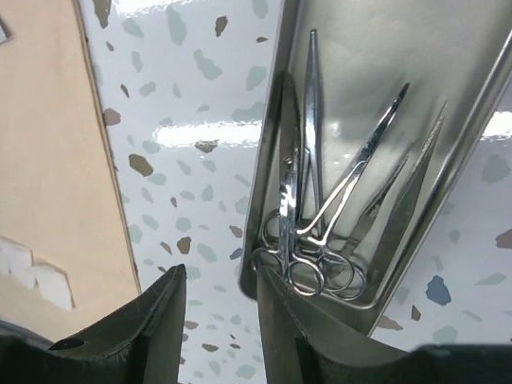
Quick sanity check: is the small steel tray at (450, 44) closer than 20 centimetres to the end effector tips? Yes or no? yes
